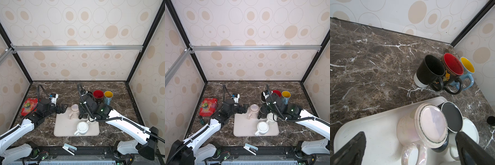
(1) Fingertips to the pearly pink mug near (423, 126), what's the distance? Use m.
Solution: 0.093 meters
